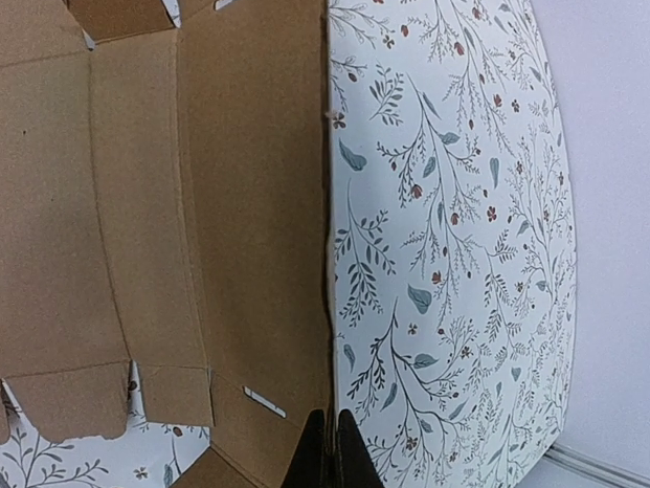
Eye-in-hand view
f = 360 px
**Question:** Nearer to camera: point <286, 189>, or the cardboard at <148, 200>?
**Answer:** Point <286, 189>

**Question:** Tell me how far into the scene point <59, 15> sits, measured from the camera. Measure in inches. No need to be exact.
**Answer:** 5 inches

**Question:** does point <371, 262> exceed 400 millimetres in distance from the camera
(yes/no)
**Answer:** No

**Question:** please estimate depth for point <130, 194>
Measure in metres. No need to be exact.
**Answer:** 0.16 metres

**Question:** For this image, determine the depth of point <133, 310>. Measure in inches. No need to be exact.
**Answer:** 7 inches

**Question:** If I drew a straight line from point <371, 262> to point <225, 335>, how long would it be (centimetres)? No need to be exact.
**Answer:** 13 centimetres

